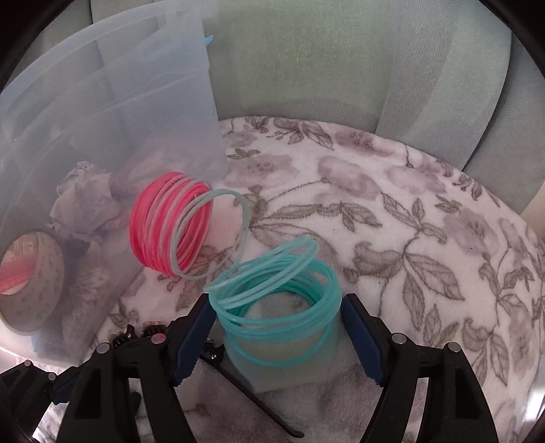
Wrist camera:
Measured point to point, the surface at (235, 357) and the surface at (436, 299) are 0.13 m apart.
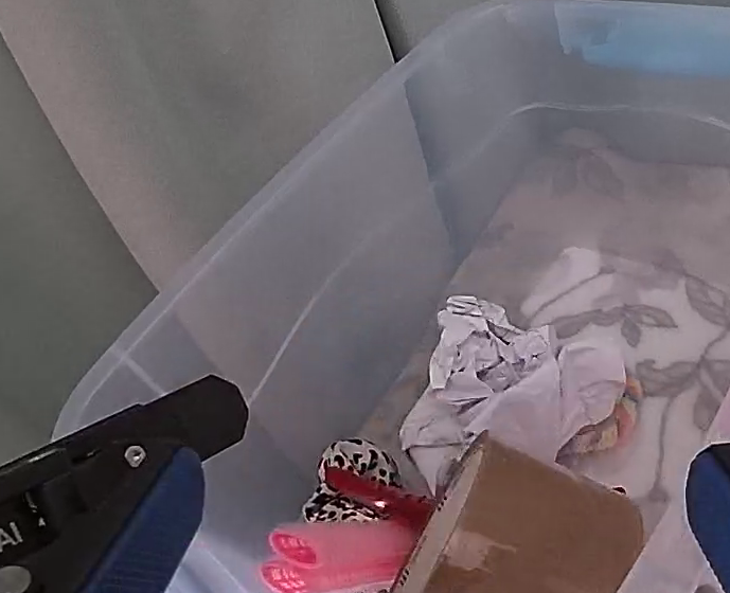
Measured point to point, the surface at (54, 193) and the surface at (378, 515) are 0.23 m apart.
